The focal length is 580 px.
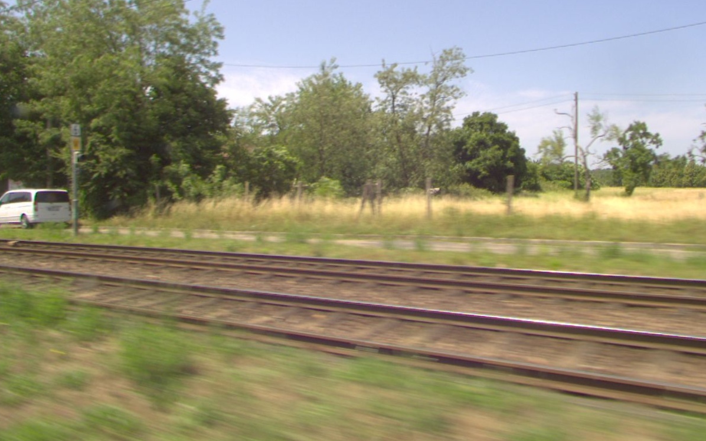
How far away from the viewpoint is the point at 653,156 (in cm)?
4995

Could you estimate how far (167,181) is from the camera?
29.2 meters

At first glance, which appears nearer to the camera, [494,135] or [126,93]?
[126,93]

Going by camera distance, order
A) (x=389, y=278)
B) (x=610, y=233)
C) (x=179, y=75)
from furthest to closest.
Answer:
1. (x=179, y=75)
2. (x=610, y=233)
3. (x=389, y=278)

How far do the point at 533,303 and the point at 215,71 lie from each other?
27277 millimetres

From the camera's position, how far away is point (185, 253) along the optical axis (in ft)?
46.2

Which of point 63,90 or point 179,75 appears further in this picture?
point 63,90

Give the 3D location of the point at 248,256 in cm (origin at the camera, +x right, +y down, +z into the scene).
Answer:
(-228, 75, 1292)

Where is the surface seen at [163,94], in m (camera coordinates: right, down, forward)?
(-10.79, -6.96, 33.37)

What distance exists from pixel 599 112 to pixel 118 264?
3270cm

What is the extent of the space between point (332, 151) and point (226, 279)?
1307 inches

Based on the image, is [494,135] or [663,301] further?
[494,135]

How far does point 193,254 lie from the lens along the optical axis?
13958 millimetres

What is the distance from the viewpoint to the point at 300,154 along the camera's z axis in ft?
135

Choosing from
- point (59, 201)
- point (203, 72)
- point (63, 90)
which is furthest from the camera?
point (63, 90)

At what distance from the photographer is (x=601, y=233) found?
16.5 m

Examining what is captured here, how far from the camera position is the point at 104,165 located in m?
29.3

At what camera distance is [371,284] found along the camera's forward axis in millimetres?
9113

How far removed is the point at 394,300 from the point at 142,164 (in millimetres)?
25028

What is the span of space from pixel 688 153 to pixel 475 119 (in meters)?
26.5

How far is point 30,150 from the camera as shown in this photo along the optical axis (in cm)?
3522

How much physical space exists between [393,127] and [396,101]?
122 inches

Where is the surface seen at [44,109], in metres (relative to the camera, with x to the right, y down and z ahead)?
(-16.76, -5.84, 32.14)
